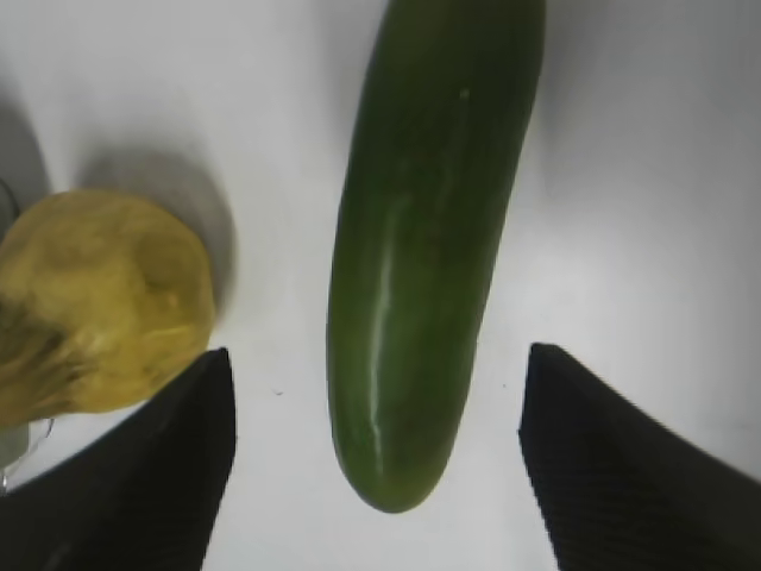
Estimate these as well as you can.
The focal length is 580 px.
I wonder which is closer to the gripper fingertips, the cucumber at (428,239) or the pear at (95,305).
the cucumber
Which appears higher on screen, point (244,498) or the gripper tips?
the gripper tips
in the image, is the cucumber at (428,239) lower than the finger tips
no
